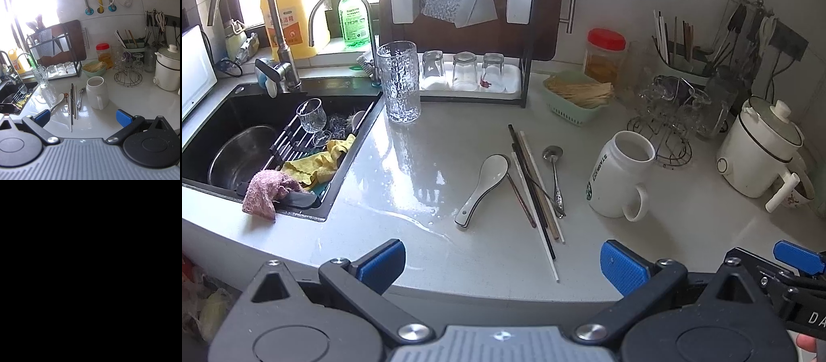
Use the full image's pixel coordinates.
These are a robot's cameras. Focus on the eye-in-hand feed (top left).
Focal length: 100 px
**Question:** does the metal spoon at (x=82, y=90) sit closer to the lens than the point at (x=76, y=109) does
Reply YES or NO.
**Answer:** NO.

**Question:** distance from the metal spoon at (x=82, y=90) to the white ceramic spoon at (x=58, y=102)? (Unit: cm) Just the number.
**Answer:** 14

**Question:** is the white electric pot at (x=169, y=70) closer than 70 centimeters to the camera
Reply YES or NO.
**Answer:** YES.

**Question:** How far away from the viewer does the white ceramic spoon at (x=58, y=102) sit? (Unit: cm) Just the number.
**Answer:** 52

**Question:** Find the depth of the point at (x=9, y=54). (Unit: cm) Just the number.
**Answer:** 77

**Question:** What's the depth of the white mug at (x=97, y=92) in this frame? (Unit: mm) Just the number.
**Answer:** 375

